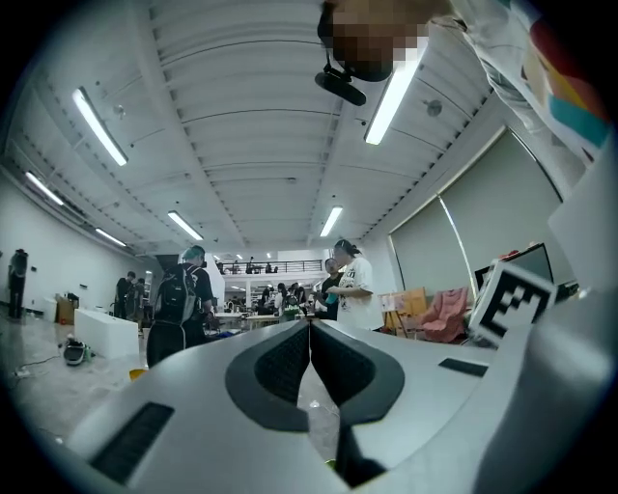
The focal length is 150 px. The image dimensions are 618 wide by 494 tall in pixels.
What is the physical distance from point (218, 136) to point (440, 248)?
399.9 centimetres

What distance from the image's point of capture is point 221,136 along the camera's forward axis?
1.343 m

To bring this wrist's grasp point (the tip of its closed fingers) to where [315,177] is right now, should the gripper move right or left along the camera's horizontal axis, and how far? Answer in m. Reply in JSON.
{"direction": "right", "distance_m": 0.116}

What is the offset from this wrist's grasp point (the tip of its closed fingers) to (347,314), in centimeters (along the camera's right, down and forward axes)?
(33.5, 50.9, 107.0)

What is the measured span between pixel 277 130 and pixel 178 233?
3.795m

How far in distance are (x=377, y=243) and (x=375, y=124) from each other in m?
3.309

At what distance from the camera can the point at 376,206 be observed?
3.056m

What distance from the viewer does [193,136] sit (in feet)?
4.040

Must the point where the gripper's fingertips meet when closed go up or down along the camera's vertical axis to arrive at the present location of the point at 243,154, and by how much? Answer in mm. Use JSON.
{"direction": "up", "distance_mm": 1312}

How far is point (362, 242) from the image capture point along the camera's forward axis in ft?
14.972

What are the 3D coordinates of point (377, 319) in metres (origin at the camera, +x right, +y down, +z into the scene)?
(0.582, 0.592, 1.086)

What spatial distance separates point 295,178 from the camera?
85.18 inches

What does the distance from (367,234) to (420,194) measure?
209.6 cm

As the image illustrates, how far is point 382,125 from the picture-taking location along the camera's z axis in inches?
42.68

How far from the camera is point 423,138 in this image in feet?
4.723

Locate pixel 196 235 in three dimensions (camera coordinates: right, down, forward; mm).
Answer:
(-2496, -302, 2824)

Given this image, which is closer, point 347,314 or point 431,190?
point 347,314

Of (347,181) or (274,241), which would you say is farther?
(274,241)

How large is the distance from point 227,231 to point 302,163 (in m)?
2.610

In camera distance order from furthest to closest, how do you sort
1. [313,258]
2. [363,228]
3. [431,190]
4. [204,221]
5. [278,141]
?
[313,258]
[363,228]
[204,221]
[431,190]
[278,141]

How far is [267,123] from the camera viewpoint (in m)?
1.320

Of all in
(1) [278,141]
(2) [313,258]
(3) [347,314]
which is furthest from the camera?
(2) [313,258]

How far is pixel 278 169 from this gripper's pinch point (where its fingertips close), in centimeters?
227.0

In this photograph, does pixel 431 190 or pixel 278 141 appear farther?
pixel 431 190

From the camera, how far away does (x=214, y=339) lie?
102.5 cm

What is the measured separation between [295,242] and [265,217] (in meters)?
1.441

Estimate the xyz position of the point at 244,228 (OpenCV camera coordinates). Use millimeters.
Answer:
(-1559, -526, 3453)
